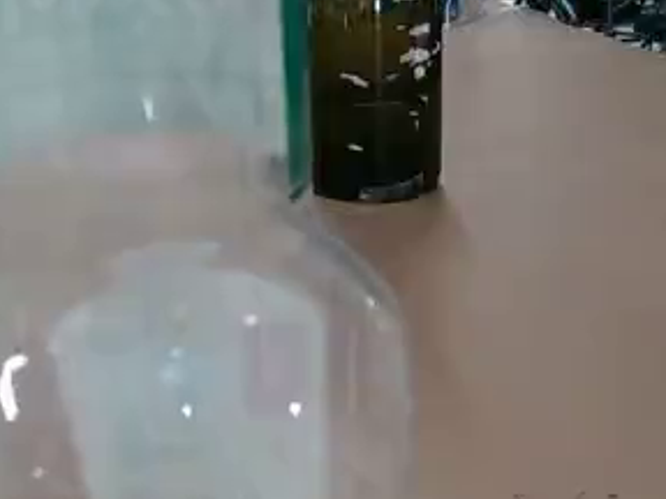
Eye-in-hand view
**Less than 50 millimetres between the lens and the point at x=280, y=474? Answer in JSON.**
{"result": false}

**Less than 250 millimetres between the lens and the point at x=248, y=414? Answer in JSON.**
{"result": true}

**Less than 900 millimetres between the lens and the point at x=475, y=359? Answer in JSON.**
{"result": true}

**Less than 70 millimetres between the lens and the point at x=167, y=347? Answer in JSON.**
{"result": false}

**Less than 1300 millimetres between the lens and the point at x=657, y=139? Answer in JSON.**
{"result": true}

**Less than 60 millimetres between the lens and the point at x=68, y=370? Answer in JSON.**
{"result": false}

